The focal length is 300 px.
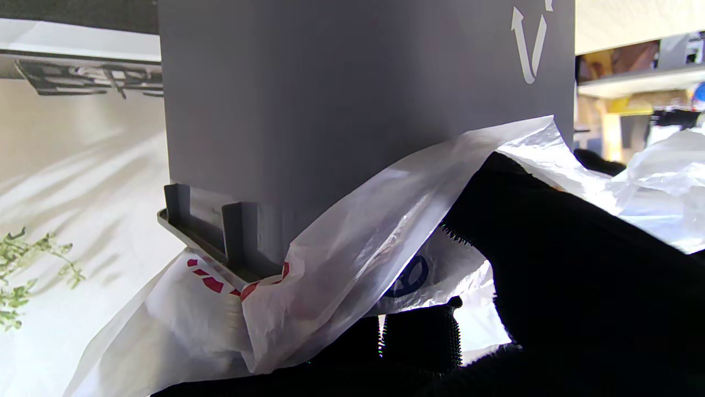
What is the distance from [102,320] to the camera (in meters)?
0.32

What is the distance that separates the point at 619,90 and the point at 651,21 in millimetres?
1415

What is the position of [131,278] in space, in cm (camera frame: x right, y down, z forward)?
(-24.1, 8.9, 34.2)

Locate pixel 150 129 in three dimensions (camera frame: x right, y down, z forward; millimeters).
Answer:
(-228, -85, 357)

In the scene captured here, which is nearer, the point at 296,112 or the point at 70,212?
the point at 296,112

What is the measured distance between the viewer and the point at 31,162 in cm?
29.3

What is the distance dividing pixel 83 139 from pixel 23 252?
4.93 inches

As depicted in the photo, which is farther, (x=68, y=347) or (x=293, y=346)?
(x=68, y=347)

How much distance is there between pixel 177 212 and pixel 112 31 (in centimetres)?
33.5

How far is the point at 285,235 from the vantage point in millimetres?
83

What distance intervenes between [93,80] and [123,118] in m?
0.05

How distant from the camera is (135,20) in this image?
1.145 ft

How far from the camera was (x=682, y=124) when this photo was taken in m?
1.61

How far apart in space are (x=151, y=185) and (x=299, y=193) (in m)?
0.35

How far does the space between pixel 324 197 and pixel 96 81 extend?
1.254ft

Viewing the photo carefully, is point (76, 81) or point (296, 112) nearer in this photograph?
point (296, 112)

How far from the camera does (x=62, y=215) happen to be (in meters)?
0.31

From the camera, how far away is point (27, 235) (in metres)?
0.29

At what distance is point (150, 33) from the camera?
35.8 cm

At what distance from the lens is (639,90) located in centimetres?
158.3

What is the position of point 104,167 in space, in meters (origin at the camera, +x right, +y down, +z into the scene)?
(-0.262, -0.036, 0.329)
